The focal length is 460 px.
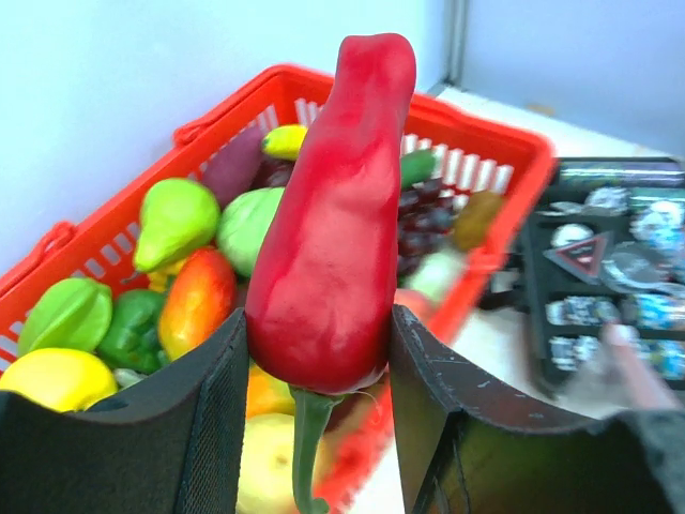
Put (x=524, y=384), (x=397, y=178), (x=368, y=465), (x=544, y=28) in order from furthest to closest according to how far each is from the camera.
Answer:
(x=544, y=28) > (x=524, y=384) > (x=368, y=465) > (x=397, y=178)

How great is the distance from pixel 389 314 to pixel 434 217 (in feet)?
0.970

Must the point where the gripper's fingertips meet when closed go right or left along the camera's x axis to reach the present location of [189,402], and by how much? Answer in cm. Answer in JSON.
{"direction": "left", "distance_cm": 1.8}

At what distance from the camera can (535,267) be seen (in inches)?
21.20

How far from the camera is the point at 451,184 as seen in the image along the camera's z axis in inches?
18.13

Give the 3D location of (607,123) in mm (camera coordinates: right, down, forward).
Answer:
(447, -225, 795)

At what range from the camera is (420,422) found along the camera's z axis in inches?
3.87

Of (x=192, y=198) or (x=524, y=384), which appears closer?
(x=192, y=198)

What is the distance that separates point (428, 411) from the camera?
9.1cm

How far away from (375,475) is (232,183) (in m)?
0.324

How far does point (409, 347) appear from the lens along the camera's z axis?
0.111 meters

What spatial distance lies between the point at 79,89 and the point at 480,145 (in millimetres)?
353

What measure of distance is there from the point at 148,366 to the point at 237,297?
0.313ft

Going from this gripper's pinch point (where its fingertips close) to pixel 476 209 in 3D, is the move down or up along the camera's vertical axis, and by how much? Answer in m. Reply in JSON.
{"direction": "up", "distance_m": 0.061}

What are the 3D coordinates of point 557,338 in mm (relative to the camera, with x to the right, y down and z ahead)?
(221, 85, 485)

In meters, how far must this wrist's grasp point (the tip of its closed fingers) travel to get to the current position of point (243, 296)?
0.262

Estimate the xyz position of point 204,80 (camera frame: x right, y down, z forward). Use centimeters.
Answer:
(-14.6, -18.6, 48.2)

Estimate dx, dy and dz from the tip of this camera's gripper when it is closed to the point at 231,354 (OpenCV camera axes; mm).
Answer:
(-19, 3, -45)

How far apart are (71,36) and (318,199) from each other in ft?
1.147

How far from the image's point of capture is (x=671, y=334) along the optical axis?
464 mm

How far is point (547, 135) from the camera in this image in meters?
0.752

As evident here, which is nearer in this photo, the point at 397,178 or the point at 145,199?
the point at 397,178

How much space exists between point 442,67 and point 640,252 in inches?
20.73

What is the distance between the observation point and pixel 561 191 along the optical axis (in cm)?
60.9

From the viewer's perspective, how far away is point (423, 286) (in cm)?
39.8

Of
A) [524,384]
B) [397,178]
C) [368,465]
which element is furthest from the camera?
[524,384]

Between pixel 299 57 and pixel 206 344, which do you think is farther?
pixel 299 57
